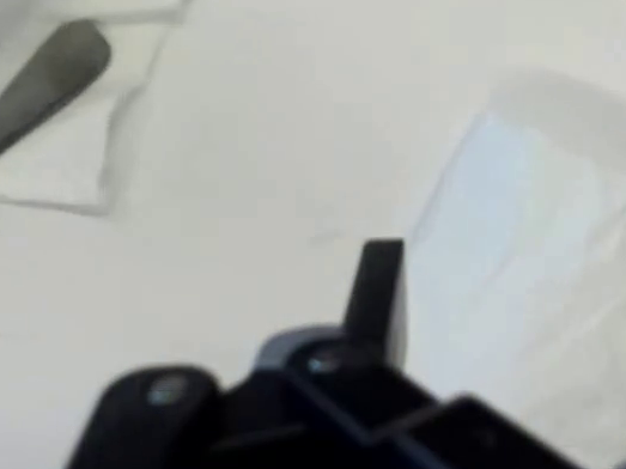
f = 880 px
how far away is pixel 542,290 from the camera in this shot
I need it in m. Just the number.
0.271
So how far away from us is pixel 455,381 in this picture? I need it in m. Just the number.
0.274
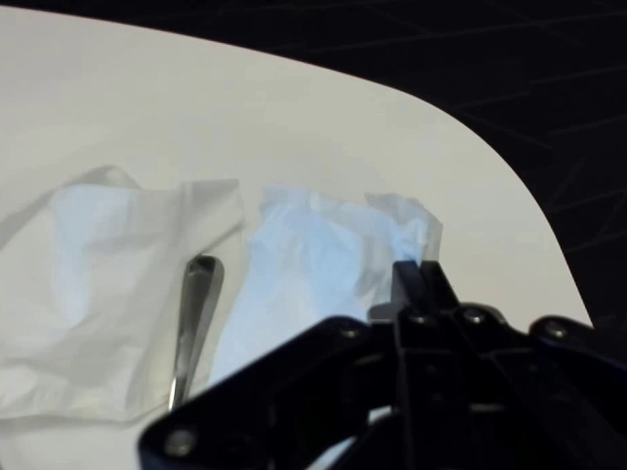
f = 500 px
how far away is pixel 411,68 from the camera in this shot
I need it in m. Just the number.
1.263
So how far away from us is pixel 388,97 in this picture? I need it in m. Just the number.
0.302
